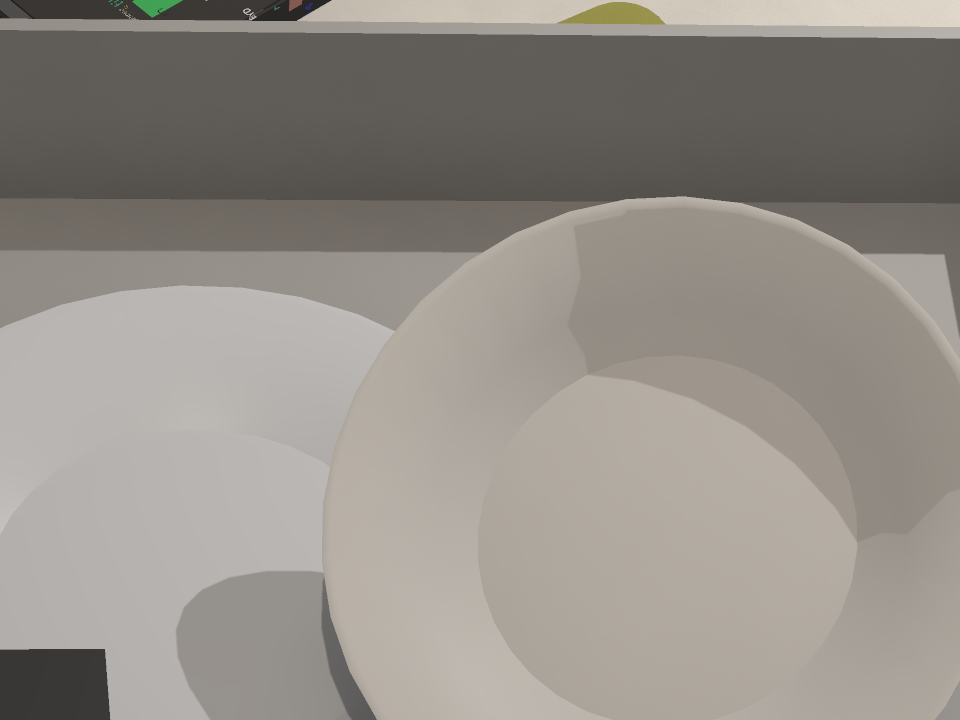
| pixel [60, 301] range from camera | 114 centimetres |
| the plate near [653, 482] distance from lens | 104 centimetres |
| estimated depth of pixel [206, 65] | 113 centimetres |
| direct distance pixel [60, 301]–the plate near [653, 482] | 21 centimetres |
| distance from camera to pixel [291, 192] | 118 centimetres |
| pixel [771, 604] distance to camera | 102 centimetres |
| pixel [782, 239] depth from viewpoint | 104 centimetres |
